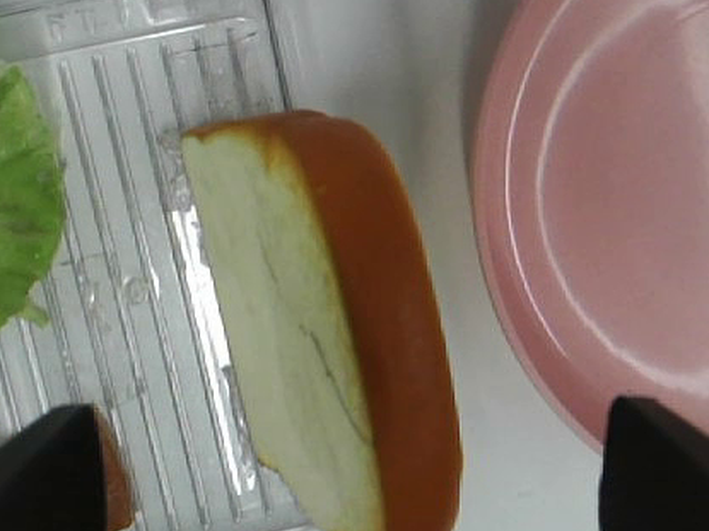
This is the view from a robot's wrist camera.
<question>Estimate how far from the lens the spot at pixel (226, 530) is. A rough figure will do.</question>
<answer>The spot at pixel (226, 530) sits 12 in from the camera.</answer>
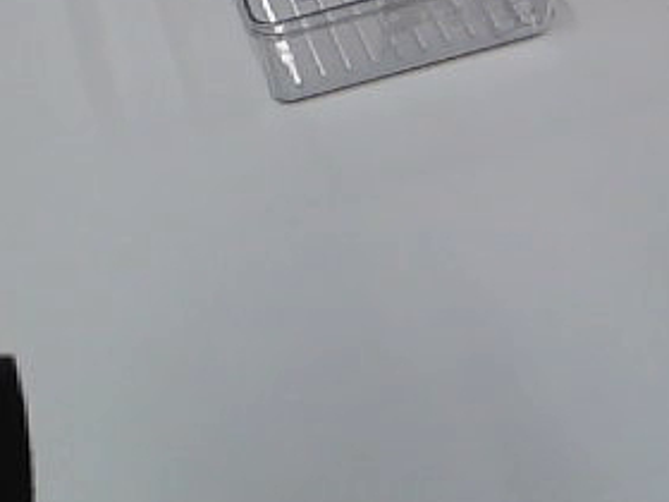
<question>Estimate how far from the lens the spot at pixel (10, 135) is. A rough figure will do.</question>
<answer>The spot at pixel (10, 135) sits 18 in from the camera.</answer>
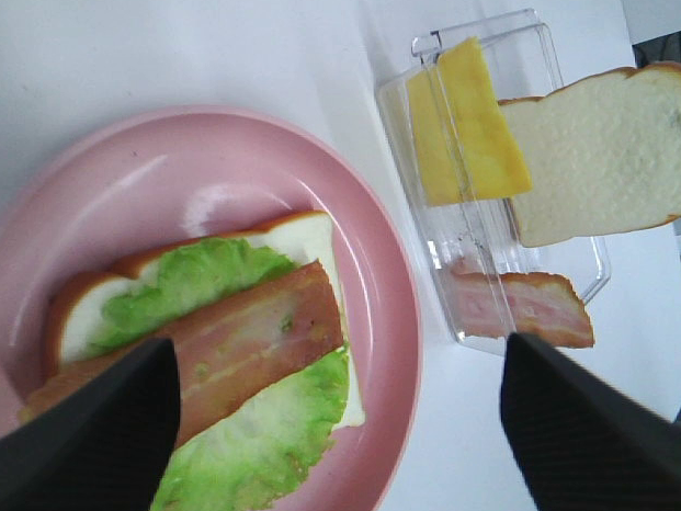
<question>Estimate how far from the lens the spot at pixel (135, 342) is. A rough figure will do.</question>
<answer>The spot at pixel (135, 342) sits 8 in from the camera.</answer>
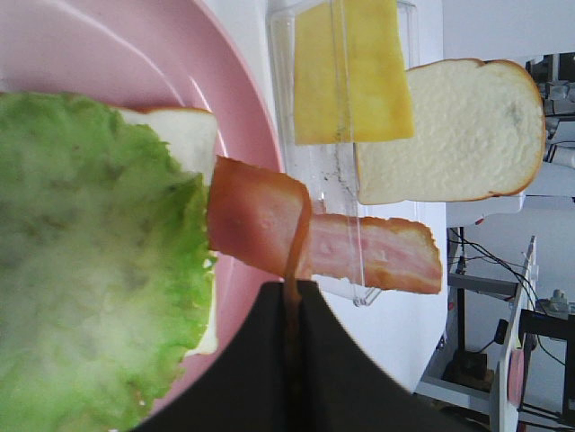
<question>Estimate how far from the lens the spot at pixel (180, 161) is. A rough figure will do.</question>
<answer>The spot at pixel (180, 161) sits 7 in from the camera.</answer>
